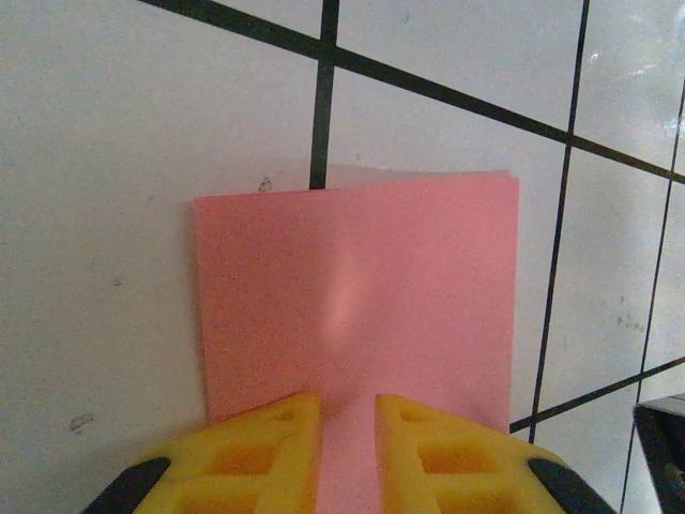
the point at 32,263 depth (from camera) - 6 cm
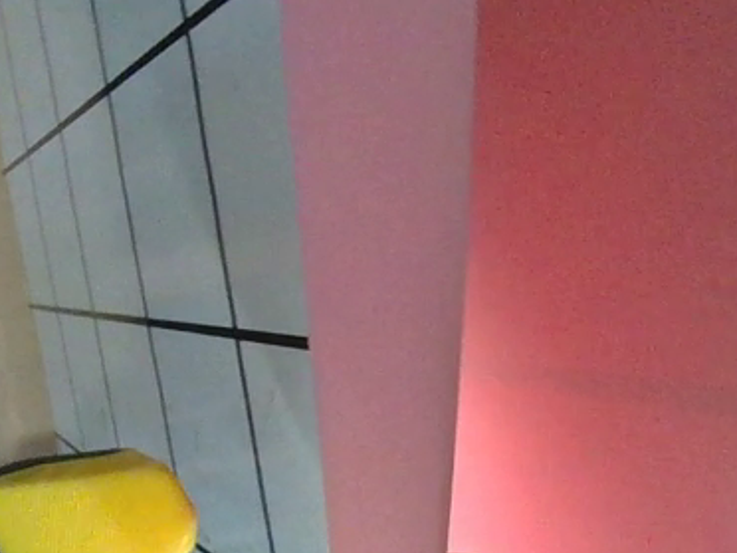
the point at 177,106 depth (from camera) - 28 cm
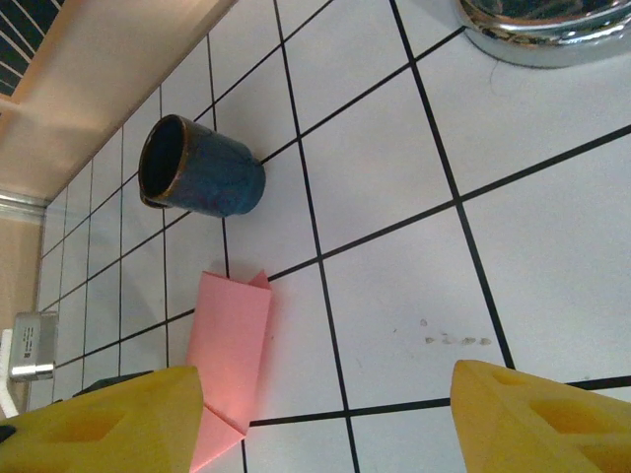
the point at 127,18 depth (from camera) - 44 cm
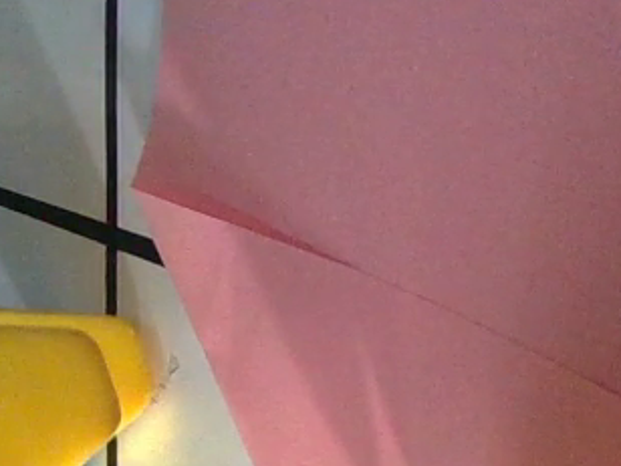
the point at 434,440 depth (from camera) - 9 cm
